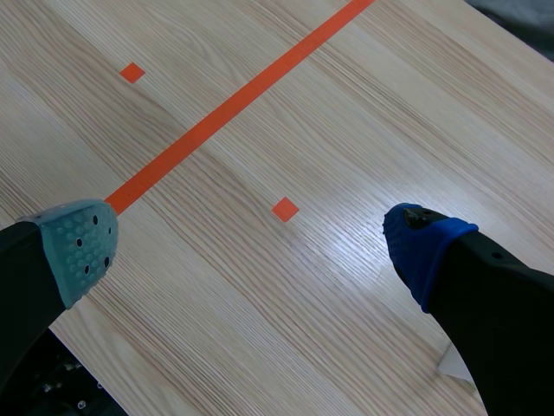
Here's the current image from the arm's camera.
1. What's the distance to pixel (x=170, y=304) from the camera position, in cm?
28.7 cm
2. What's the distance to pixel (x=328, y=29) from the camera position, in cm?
41.2 cm
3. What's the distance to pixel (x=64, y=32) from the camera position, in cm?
36.0 cm
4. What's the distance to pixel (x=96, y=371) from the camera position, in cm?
26.3 cm
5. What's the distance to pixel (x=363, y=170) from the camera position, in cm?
35.5 cm
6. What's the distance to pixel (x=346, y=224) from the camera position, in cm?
33.3 cm
